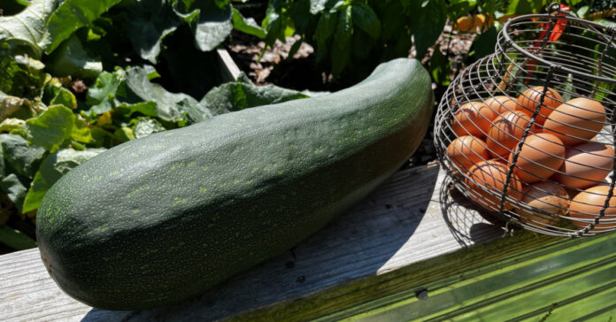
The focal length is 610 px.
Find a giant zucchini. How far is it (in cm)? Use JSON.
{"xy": [225, 191], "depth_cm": 48.8}
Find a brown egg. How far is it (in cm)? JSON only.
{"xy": [576, 120], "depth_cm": 54.9}
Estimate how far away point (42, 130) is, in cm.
65.8
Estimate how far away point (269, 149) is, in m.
0.52
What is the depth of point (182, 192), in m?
0.48
